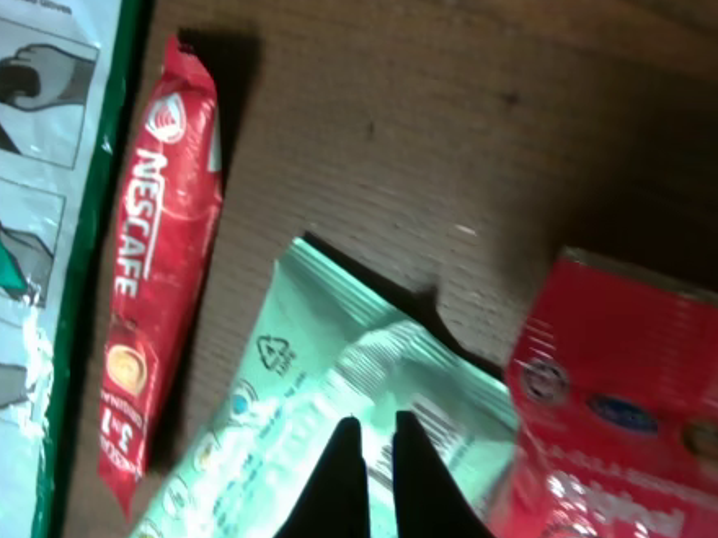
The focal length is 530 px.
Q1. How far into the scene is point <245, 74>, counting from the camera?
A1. 15.6 centimeters.

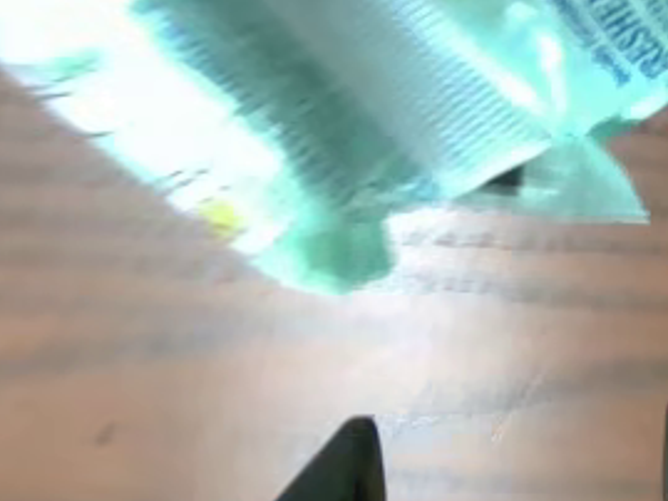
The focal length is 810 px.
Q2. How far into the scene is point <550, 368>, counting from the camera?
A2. 14.6 centimeters.

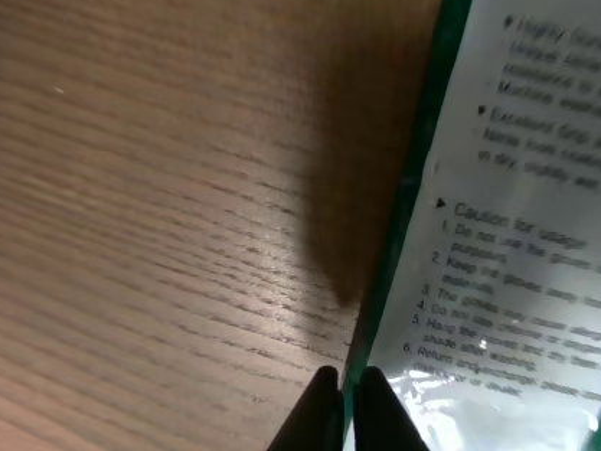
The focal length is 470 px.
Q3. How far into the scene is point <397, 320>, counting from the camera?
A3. 10.0 centimeters.

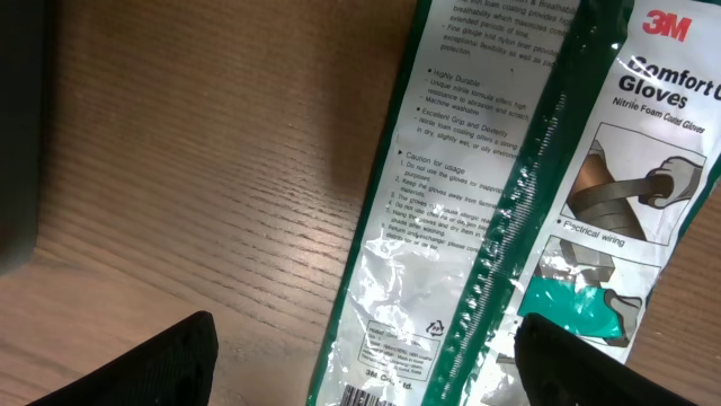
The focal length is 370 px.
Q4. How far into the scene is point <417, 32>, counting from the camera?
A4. 13.9 centimeters.

